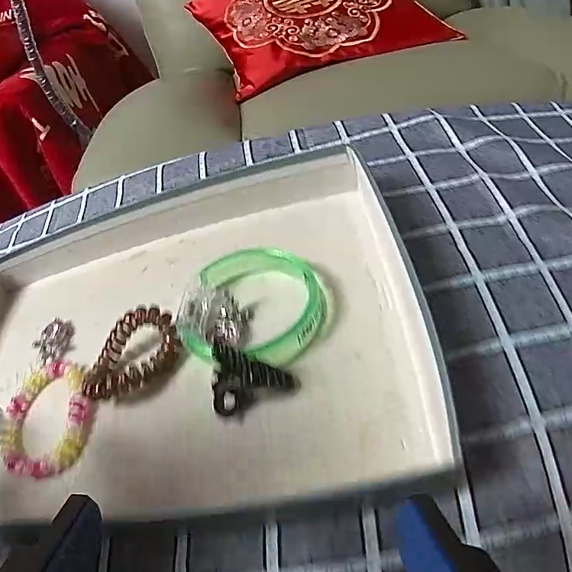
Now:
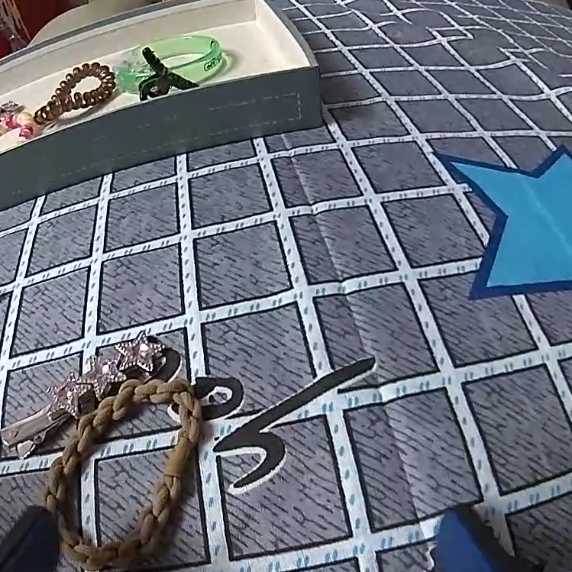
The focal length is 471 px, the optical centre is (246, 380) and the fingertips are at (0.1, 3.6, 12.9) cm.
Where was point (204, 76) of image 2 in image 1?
[298, 350]
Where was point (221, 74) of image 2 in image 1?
[321, 340]
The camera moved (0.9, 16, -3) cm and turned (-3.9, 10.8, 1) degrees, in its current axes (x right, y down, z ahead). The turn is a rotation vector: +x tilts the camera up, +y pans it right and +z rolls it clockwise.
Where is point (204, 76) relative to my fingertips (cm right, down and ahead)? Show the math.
In image 1: (298, 350)
Lens distortion: too large to triangulate
Depth ≈ 24.9 cm
Right of the camera ≈ -2.7 cm
Down from the camera ≈ -19.0 cm
From the fingertips = (right, down, depth) − fingertips = (-2.7, -19.0, 24.9) − (0.1, 3.6, 12.9) = (-2.8, -22.6, 12.0) cm
Would closing now pinch that exact spot? no
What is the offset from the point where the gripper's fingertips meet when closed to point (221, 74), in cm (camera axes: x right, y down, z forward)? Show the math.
In image 1: (321, 340)
Lens distortion: too large to triangulate
Depth ≈ 25.4 cm
Right of the camera ≈ -1.6 cm
Down from the camera ≈ -19.5 cm
From the fingertips = (right, down, depth) − fingertips = (-1.6, -19.5, 25.4) − (0.1, 3.6, 12.9) = (-1.7, -23.1, 12.5) cm
Would closing now pinch that exact spot? no
